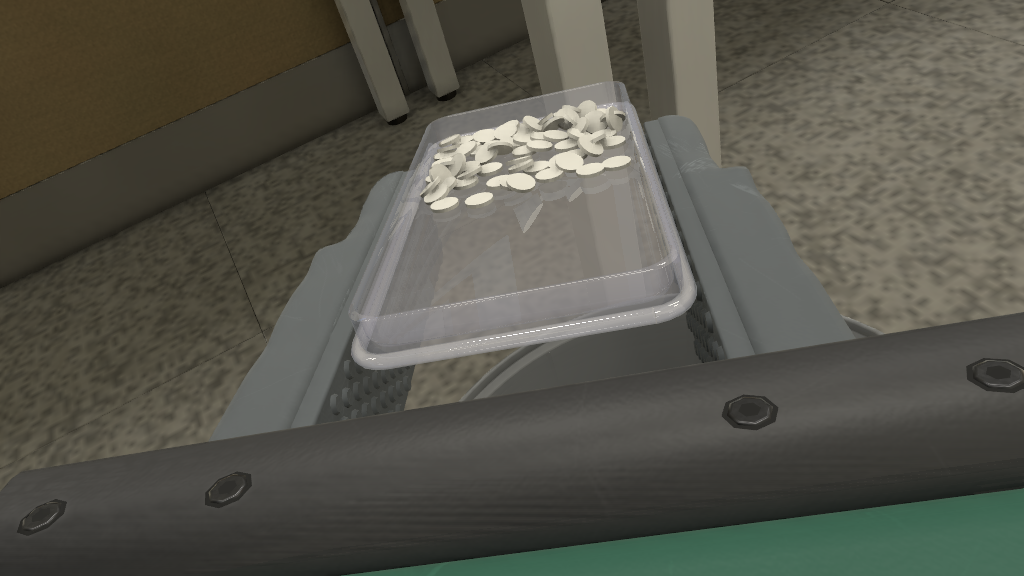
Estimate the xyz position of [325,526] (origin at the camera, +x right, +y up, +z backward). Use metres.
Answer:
(-0.017, -0.021, -0.067)

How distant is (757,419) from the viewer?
66mm

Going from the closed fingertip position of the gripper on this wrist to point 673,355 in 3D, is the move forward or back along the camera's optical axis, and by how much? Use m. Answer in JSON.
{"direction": "forward", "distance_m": 0.239}

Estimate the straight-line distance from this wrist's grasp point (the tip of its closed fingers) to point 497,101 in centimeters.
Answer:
102.9

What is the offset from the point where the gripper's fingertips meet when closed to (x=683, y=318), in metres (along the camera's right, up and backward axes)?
(0.085, -0.040, -0.221)

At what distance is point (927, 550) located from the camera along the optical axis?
0.168ft

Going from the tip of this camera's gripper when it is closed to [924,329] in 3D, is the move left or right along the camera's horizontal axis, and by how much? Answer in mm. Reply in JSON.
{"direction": "right", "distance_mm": 33}

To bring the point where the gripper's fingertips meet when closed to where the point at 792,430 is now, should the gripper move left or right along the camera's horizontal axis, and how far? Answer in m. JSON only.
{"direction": "right", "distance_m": 0.017}

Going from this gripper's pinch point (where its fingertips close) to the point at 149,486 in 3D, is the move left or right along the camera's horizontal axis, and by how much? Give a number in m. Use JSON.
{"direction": "left", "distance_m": 0.044}

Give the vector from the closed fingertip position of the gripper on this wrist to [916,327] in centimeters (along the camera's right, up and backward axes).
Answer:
(36.7, -6.0, -51.7)

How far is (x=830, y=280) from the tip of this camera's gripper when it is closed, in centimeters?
66.1

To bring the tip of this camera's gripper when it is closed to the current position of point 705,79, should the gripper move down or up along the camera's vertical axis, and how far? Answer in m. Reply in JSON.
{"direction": "up", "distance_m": 0.135}

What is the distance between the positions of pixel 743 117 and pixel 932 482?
1.010 meters

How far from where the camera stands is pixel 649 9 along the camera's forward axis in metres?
0.548

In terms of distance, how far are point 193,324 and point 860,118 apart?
2.853 ft

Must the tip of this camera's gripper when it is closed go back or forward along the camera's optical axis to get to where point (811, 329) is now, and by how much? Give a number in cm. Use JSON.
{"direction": "back", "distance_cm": 9.1}

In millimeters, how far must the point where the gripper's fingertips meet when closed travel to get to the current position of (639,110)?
928

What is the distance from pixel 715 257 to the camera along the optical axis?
0.374ft

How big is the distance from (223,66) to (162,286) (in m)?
0.331

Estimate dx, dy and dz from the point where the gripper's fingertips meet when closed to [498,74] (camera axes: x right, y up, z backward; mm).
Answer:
(-28, 325, -1056)
